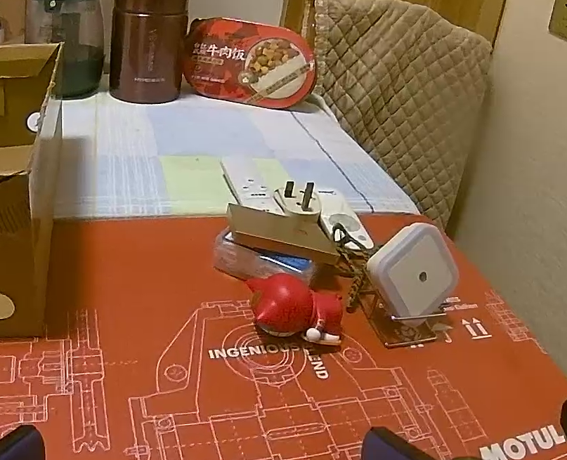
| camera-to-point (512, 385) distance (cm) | 38.9 |
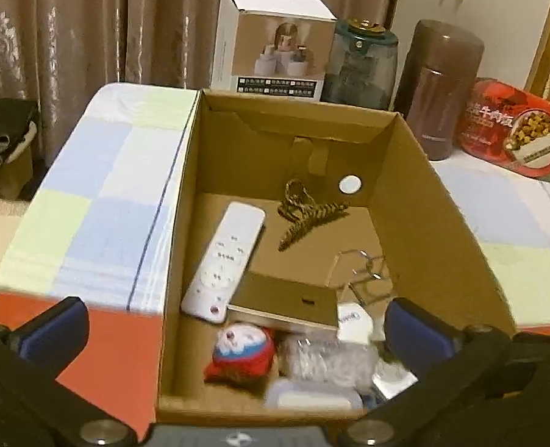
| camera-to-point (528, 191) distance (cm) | 65.0 |
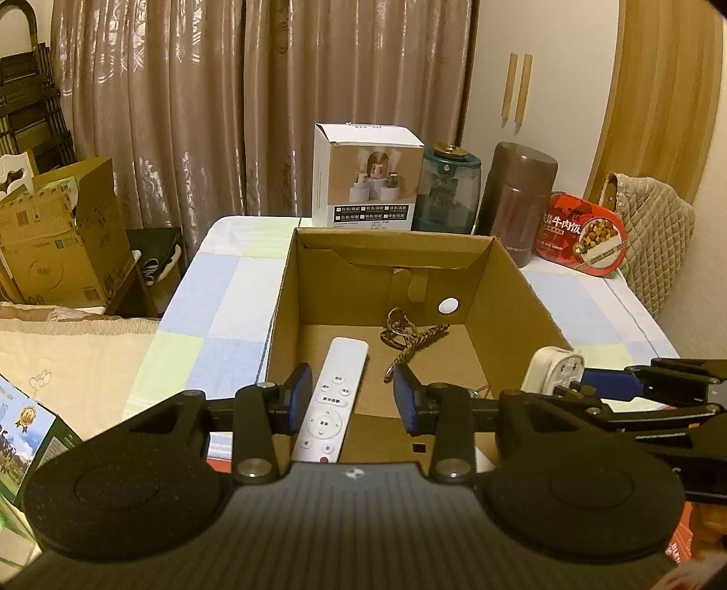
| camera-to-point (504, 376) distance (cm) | 31.1 |
